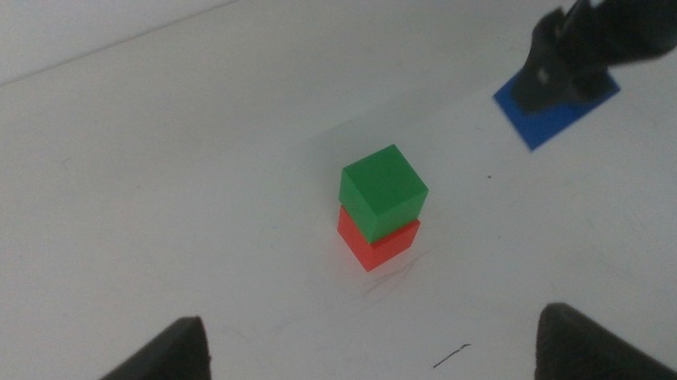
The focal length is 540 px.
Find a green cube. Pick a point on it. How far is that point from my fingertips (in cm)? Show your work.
Where the fingertips would meet: pixel (382, 347), depth ≈ 11.9 cm
Green cube: pixel (382, 189), depth ≈ 41.1 cm
Ahead = object depth - fingertip depth = 41.1 - 11.9 = 29.2 cm
Right of the fingertips ≈ 0.9 cm
Down from the fingertips ≈ -5.0 cm
Distance = √(ahead² + right² + down²) = √(29.2² + 0.9² + (-5.0)²) = 29.6 cm
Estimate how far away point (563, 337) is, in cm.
10.4
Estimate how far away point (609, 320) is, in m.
0.486
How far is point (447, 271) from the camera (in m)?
0.500
